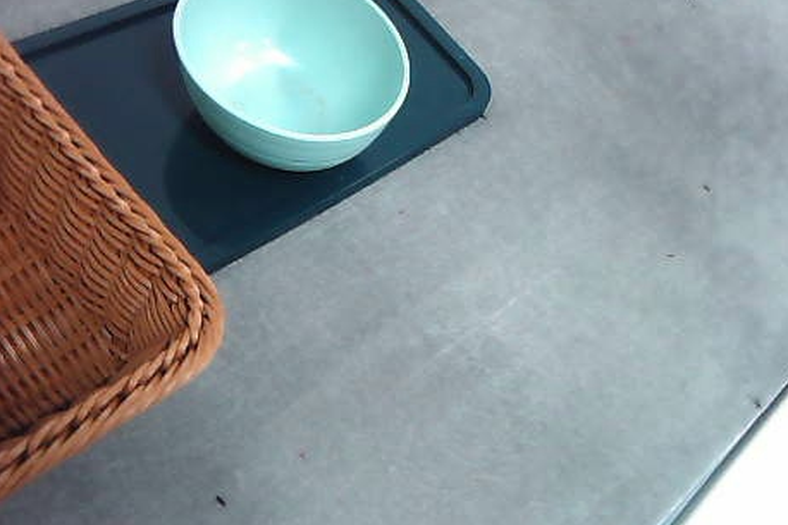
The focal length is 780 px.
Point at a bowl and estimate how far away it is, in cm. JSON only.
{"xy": [291, 66], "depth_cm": 45.9}
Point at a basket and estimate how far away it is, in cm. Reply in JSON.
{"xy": [67, 293], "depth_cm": 36.4}
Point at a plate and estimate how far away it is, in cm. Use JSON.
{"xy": [119, 93], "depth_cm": 42.6}
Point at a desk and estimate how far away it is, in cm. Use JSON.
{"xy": [513, 360], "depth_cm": 43.5}
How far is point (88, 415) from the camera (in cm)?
29.1
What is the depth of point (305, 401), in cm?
38.7
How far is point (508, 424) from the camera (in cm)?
41.7
